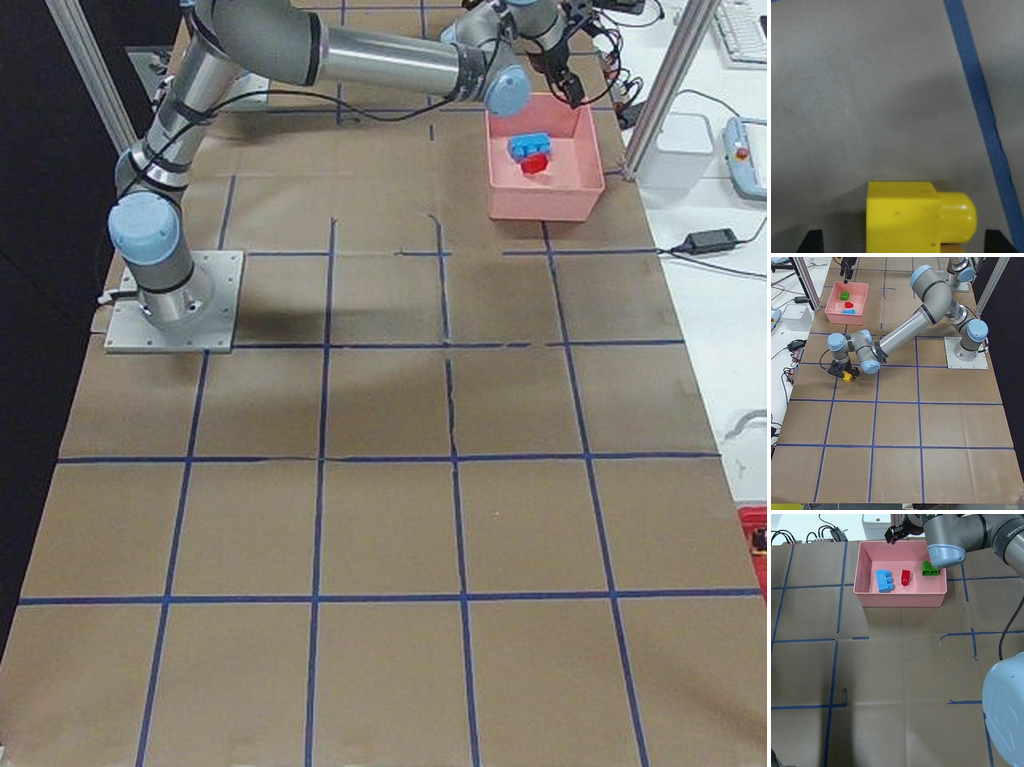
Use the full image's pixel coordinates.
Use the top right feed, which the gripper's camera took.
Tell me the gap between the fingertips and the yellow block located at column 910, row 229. Distance is 3cm.
